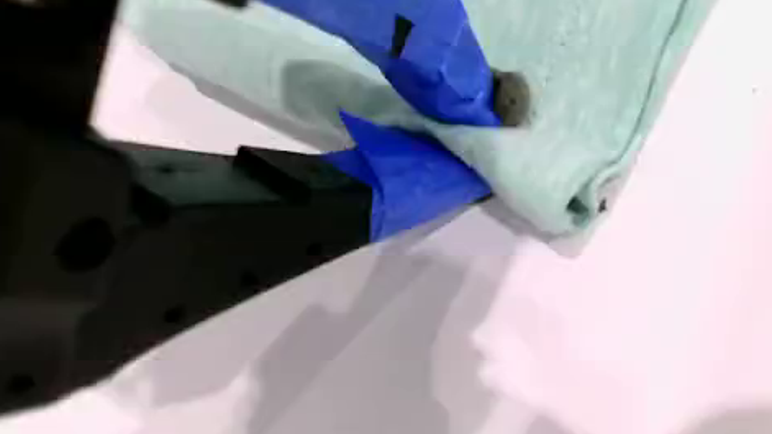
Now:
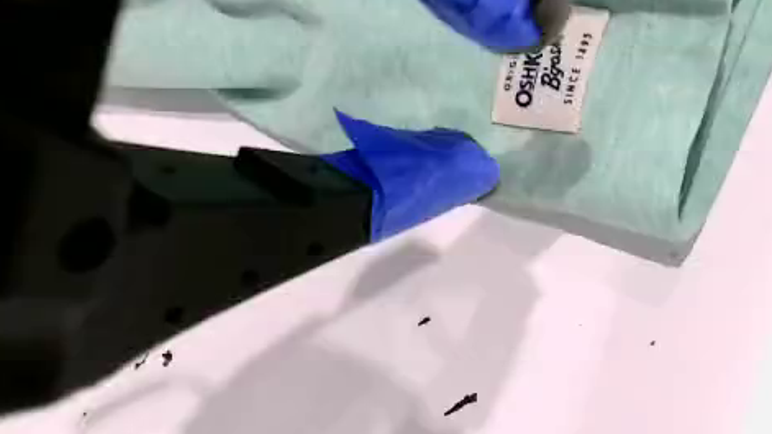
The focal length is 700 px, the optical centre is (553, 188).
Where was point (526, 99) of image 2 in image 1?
moved
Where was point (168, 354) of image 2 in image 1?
hidden
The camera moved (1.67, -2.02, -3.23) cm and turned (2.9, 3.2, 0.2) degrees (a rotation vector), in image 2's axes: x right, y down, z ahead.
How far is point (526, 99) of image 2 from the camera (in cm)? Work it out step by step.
Match in image 1: it moved, so can't triangulate
Depth by eye ~ 13.9 cm
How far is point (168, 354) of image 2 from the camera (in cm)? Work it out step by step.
Match in image 1: hidden, so can't triangulate
Depth by eye ~ 16.0 cm
